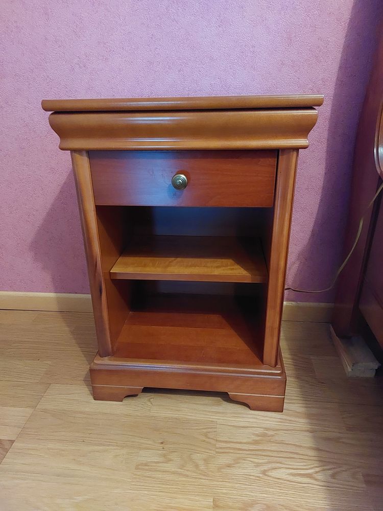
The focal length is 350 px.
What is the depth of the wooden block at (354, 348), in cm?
106.0
